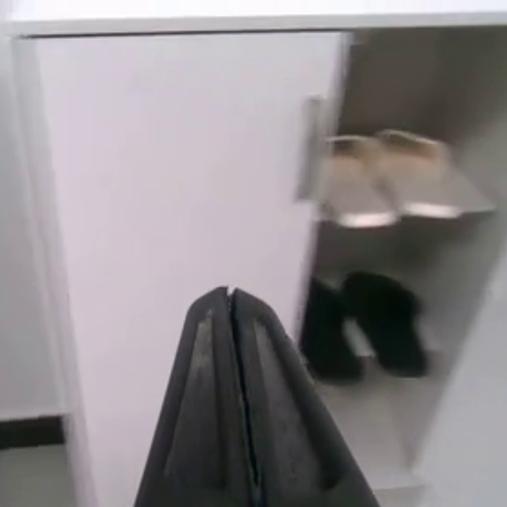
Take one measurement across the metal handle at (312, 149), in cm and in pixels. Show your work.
True span ≈ 9.1 cm
Endpoints: (308, 201), (317, 96)
Span in pixels = √((317 - 308)² + (201 - 96)²) = 105 px
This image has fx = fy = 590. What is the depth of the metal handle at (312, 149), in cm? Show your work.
Depth = focal length · true span / span in pixels = 590 · 9.1 / 105 = 51.1 cm
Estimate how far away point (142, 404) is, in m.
0.664
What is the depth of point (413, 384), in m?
0.830
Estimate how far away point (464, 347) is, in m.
0.693
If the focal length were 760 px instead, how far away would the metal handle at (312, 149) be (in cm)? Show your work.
Depth = focal length · true span / span in pixels = 760 · 9.1 / 105 = 65.9 cm
